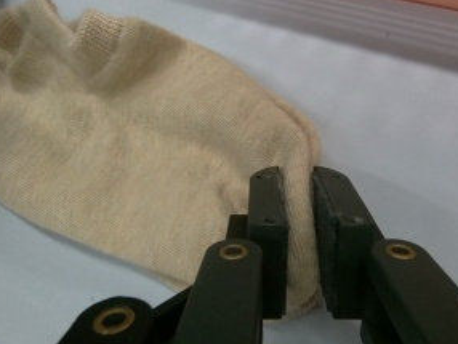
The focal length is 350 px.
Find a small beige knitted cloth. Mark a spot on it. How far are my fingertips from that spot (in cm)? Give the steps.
Where the fingertips would meet: pixel (295, 199), depth ≈ 11.2 cm
Small beige knitted cloth: pixel (114, 132), depth ≈ 12.3 cm
Forward = object depth - fingertip depth = 12.3 - 11.2 = 1.1 cm
Right of the fingertips ≈ -6.3 cm
Down from the fingertips ≈ -2.3 cm
Distance = √(forward² + right² + down²) = √(1.1² + (-6.3)² + (-2.3)²) = 6.8 cm
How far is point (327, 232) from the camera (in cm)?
7.7
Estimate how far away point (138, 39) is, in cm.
11.4
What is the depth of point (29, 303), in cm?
12.0
